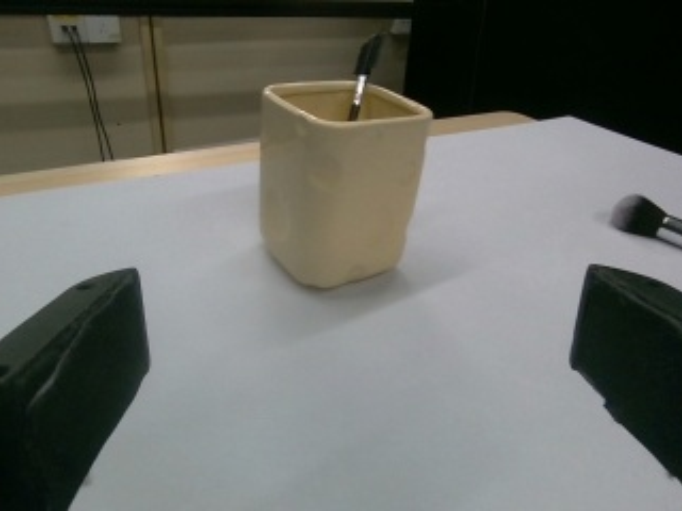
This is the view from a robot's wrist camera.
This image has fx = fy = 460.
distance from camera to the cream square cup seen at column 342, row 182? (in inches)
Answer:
9.6 in.
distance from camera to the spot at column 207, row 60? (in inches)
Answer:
56.0 in.
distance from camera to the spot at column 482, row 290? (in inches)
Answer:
12.3 in.
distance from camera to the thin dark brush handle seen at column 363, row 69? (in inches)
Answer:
11.9 in.
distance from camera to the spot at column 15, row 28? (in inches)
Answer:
42.7 in.
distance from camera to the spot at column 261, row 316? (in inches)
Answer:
10.5 in.
